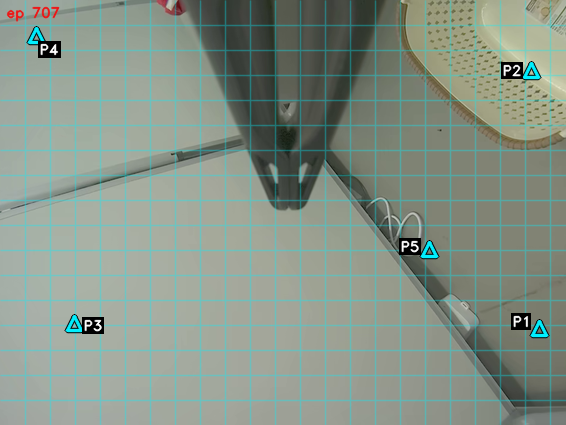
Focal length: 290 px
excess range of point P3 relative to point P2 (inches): 7.2
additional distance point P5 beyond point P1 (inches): 8.1
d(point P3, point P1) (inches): 37.2
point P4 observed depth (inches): 44.2
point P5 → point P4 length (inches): 65.0
